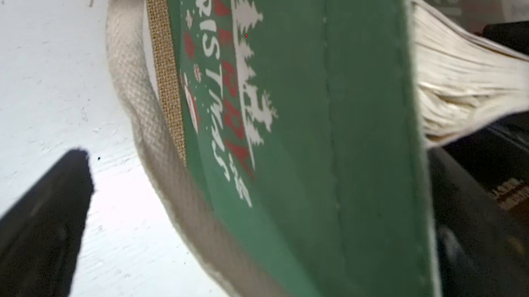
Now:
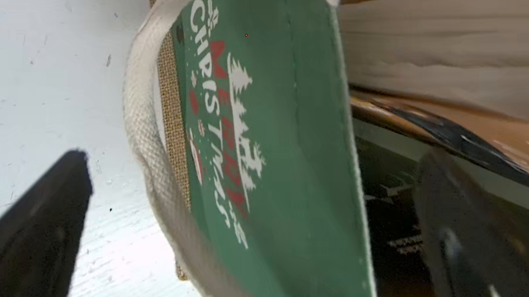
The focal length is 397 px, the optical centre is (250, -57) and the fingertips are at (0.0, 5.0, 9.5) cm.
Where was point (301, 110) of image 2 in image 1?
[332, 51]
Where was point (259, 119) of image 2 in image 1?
[268, 62]
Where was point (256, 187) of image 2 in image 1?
[264, 142]
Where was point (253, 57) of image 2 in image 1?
out of view
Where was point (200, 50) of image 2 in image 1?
out of view
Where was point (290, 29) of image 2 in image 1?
out of view
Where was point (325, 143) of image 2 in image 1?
[367, 93]
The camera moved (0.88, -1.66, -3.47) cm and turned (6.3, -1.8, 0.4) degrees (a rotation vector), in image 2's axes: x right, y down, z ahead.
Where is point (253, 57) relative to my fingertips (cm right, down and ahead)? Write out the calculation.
Same point in image 1: out of view, so can't triangulate
Estimated depth ~ 16.1 cm
Right of the camera ~ 0.1 cm
Down from the camera ~ 4.3 cm
Offset = (right, down, depth) - fingertips = (0.1, 4.3, 16.1) - (0.0, 5.0, 9.5) = (0.1, -0.7, 6.6) cm
Is that point where the fingertips would close? no
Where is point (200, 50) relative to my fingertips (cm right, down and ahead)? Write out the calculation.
Same point in image 1: out of view, so can't triangulate
Estimated depth ~ 22.7 cm
Right of the camera ~ -2.8 cm
Down from the camera ~ 5.8 cm
Offset = (right, down, depth) - fingertips = (-2.8, 5.8, 22.7) - (0.0, 5.0, 9.5) = (-2.8, 0.8, 13.2) cm
Is that point where the fingertips would close? no
